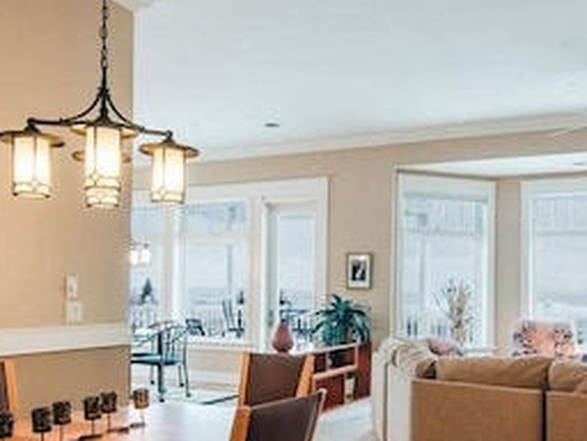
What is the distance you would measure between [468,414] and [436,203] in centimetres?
442

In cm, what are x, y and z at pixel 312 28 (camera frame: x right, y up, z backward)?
(14, 125, -485)

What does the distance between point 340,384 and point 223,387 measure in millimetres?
1789

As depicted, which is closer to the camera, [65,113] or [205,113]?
[65,113]

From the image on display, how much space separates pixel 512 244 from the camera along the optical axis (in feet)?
26.5

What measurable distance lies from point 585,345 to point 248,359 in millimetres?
5642

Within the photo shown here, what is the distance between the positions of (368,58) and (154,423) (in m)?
3.62

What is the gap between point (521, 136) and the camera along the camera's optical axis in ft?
23.4

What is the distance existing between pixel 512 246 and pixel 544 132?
5.19 feet

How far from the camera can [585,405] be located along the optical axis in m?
3.49

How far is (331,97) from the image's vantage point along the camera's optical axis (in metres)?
6.51

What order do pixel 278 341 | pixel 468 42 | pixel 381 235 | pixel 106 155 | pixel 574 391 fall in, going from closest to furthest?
1. pixel 106 155
2. pixel 574 391
3. pixel 468 42
4. pixel 278 341
5. pixel 381 235

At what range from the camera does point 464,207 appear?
8180mm

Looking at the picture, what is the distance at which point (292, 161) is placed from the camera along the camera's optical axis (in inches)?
332

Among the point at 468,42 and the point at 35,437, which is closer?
the point at 35,437

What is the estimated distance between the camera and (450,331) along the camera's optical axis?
7838 millimetres

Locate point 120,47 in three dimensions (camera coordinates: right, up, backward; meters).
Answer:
(-0.95, 0.95, -4.14)

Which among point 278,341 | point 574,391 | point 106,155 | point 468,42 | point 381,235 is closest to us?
point 106,155

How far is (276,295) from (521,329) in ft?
9.48

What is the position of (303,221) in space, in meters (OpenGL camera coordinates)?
(0.14, -0.03, -8.42)

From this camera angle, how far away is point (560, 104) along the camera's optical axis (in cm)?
652

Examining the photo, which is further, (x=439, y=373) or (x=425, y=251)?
(x=425, y=251)

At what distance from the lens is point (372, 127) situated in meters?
7.64
